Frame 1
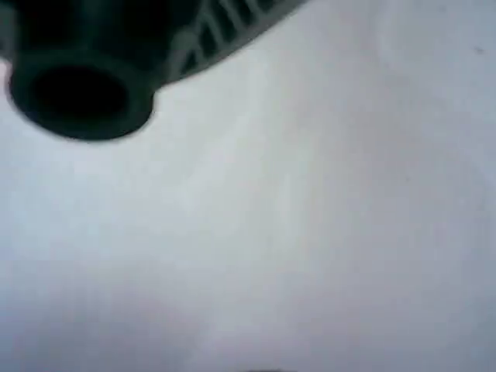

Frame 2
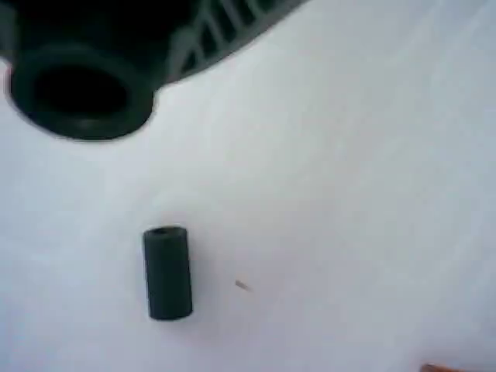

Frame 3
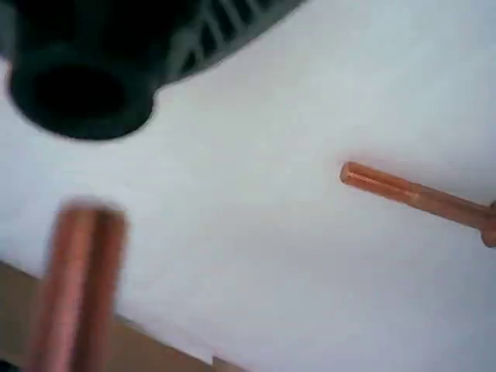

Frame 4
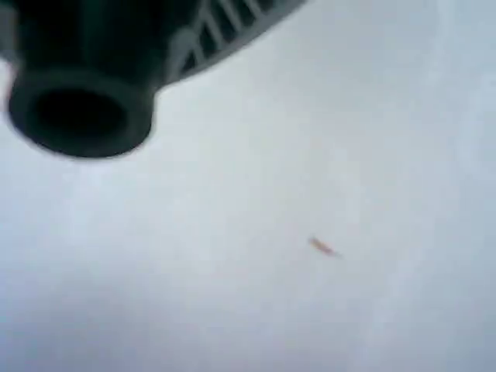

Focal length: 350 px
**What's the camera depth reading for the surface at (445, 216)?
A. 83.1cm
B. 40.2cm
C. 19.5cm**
C

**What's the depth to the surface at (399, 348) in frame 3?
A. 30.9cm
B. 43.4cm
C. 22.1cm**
C

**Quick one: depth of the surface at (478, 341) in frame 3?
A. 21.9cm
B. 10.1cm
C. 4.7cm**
A

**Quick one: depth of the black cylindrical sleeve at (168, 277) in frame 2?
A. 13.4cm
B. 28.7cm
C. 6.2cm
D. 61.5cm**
B

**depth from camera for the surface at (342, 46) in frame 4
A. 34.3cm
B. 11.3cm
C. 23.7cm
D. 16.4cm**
D

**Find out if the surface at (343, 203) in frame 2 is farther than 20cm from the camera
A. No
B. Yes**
B

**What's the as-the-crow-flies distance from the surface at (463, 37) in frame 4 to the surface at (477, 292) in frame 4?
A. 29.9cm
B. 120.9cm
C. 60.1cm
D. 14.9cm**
D

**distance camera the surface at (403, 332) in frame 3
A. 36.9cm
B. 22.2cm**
B

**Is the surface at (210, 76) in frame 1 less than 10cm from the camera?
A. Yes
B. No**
B

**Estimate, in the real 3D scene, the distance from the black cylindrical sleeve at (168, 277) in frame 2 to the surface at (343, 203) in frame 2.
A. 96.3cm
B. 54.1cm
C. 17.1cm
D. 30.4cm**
C

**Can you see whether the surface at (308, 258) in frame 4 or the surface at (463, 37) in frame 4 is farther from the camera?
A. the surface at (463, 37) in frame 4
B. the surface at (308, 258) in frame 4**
B

